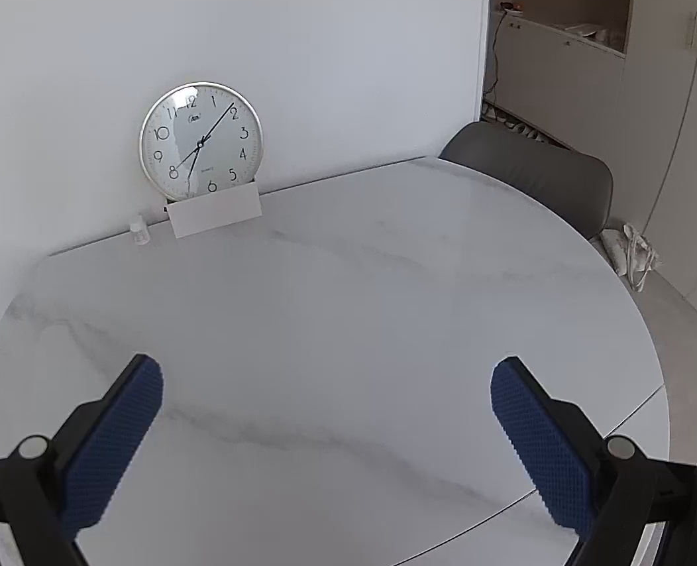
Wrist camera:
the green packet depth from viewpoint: no green packet in view
the silver-rimmed clock depth estimate: 74.3 centimeters
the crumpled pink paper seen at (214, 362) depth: not in the image
round marble-look table (x, y): (333, 297)
nearer to lens (the white card / the point at (524, 31)): the white card
